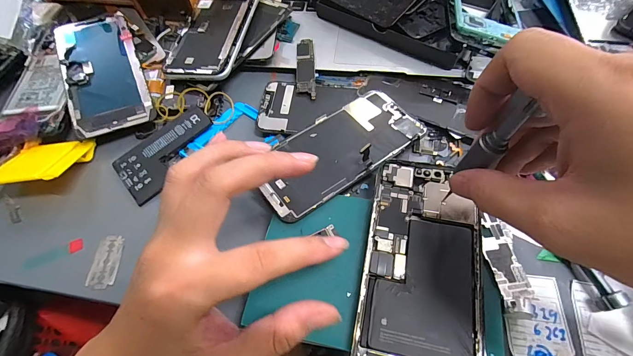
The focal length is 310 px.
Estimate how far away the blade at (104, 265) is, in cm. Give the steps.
Endpoints: (115, 235), (97, 289)
Actual size ≈ 4.6 cm
Size in pixels = √((115 − 97)² + (289 − 235)²) = 57 px
Depth = focal length × actual size ÷ size in pixels = 310 × 4.6 ÷ 57 = 25.0 cm
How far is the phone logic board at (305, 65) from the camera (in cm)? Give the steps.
Endpoints: (310, 39), (310, 99)
Actual size ≈ 6.5 cm
Size in pixels = 99 − 39 = 60 px
Depth = focal length × actual size ÷ size in pixels = 310 × 6.5 ÷ 60 = 33.6 cm
